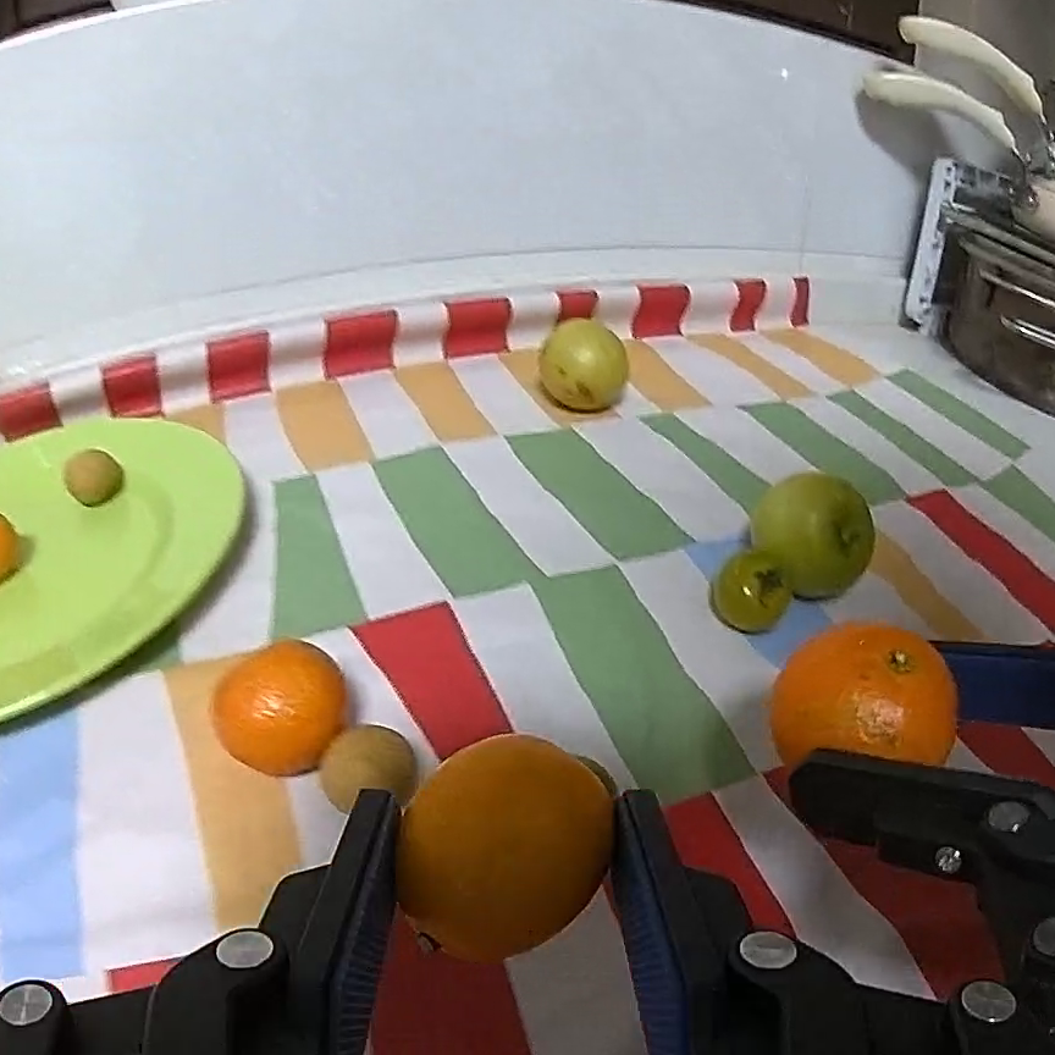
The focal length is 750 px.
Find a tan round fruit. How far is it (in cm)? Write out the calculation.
Pixel: (366, 764)
Edge pixels: (318, 773), (416, 759)
Size in pixels = sqrt((416 - 318)^2 + (773 - 759)^2) = 99 px
True size ≈ 2.7 cm
Distance from the camera = focal length * true size / size in pixels = 750 * 2.7 / 99 = 20.5 cm
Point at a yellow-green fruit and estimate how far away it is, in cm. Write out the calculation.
Pixel: (583, 365)
Edge pixels: (537, 365), (629, 365)
Size in pixels = 629 - 537 = 92 px
True size ≈ 4.9 cm
Distance from the camera = focal length * true size / size in pixels = 750 * 4.9 / 92 = 39.9 cm
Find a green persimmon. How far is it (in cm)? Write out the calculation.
Pixel: (751, 591)
Edge pixels: (724, 624), (775, 561)
Size in pixels = sqrt((775 - 724)^2 + (624 - 561)^2) = 81 px
True size ≈ 2.9 cm
Distance from the camera = focal length * true size / size in pixels = 750 * 2.9 / 81 = 26.9 cm
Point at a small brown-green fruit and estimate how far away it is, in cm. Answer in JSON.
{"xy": [92, 478], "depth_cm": 31.4}
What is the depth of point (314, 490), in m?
0.339
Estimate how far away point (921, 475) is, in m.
0.367
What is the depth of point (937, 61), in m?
0.470
